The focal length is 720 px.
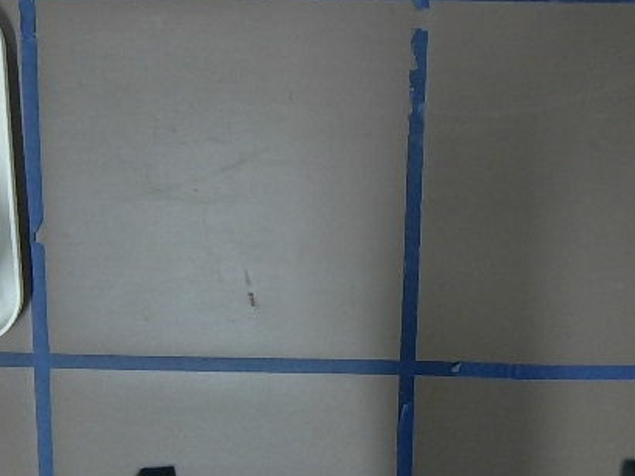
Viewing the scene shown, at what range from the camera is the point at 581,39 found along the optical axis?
1.421ft

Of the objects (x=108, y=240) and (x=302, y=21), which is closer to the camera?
(x=302, y=21)

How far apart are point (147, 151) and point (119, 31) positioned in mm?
75

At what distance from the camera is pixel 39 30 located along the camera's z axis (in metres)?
0.446

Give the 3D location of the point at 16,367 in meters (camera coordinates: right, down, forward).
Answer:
(-0.199, 0.086, 0.486)

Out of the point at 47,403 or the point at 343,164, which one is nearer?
the point at 343,164

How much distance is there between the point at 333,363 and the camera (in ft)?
1.563

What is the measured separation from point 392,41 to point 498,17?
66mm

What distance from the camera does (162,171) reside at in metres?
0.459

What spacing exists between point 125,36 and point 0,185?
0.123m

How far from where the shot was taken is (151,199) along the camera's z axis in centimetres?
46.2

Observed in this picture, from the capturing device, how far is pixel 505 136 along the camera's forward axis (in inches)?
17.54

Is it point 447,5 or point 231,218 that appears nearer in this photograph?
point 447,5

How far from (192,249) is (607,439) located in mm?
302

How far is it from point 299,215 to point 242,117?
0.071m

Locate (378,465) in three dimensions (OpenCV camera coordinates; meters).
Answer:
(0.042, 0.154, 0.489)

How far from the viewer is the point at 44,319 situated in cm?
47.9

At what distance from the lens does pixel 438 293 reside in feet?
1.528

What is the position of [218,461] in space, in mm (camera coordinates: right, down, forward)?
(-66, 151, 493)

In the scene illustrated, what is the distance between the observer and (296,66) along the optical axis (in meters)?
0.443

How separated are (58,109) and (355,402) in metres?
0.268
